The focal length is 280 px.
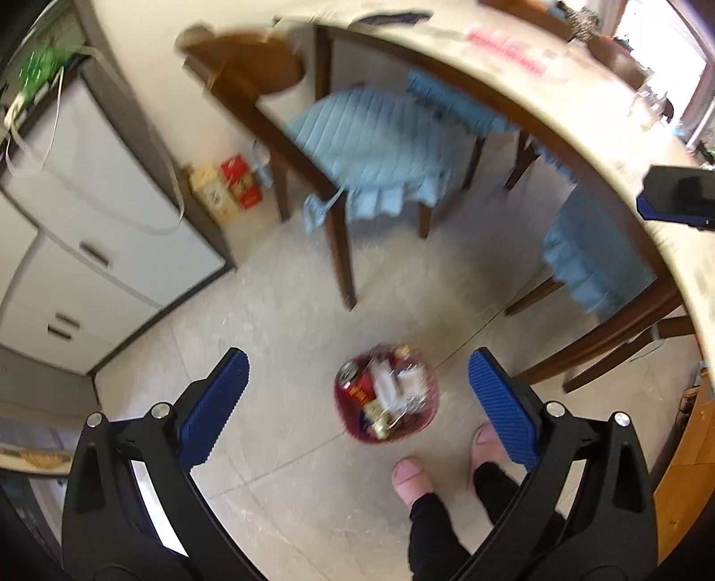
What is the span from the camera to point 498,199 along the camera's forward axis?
1050 millimetres

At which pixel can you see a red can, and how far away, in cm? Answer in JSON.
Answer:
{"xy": [358, 388], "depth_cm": 55.5}

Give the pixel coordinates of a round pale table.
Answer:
(581, 103)

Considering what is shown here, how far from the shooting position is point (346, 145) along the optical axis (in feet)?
1.963

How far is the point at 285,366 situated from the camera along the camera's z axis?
0.829 metres

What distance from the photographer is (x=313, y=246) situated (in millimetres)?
997

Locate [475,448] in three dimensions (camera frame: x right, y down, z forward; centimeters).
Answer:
(35.5, 51.2, 66.6)

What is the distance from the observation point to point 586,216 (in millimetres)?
492

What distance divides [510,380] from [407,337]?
0.789 m

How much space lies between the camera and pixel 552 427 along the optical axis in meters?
0.056

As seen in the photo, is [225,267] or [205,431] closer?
[205,431]

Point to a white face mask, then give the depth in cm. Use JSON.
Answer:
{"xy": [384, 385], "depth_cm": 54.8}

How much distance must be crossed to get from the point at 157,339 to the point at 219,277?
0.383 m

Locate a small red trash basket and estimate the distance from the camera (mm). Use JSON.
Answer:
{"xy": [346, 423], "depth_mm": 554}

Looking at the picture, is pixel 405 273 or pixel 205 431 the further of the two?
pixel 405 273

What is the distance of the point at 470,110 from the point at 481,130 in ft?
0.274

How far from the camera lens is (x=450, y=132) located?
625mm

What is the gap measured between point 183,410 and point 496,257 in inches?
41.49

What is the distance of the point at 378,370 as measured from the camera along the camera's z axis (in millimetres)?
587

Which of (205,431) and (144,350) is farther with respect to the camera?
(144,350)

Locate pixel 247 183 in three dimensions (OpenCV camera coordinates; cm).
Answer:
(-44.2, -38.1, 98.9)
